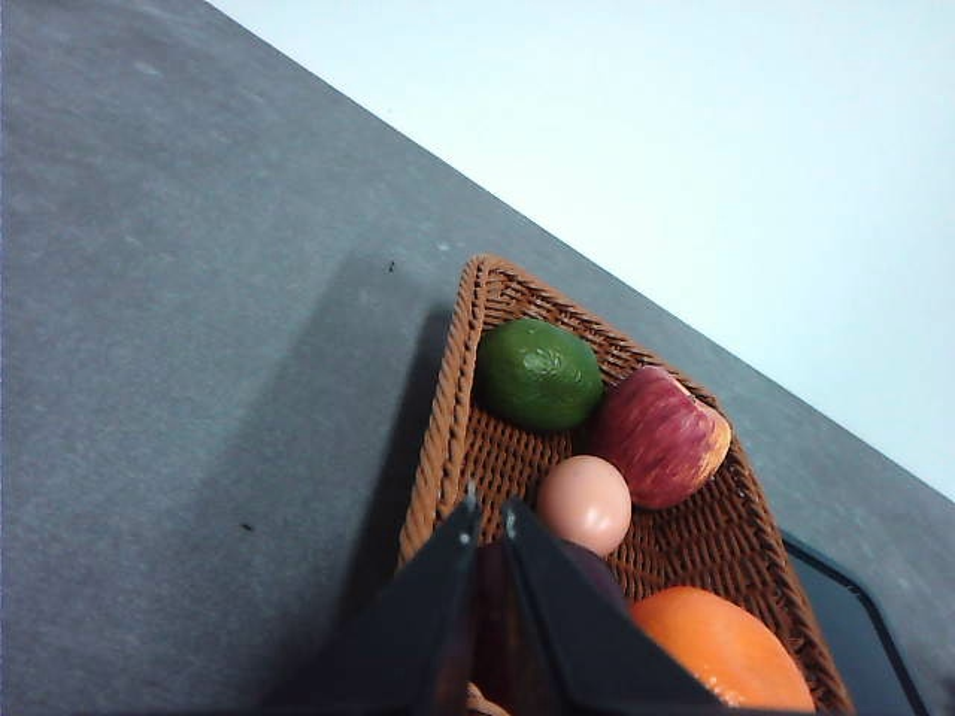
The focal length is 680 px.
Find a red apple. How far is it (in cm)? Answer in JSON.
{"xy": [661, 436], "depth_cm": 35.1}
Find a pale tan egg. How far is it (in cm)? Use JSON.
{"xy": [582, 504], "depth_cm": 29.6}
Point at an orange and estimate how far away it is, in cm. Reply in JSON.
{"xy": [718, 648], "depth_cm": 23.6}
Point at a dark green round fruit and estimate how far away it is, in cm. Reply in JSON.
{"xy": [539, 373], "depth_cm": 34.8}
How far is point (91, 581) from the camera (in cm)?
19.9
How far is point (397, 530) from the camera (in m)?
0.284
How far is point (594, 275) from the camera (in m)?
0.729
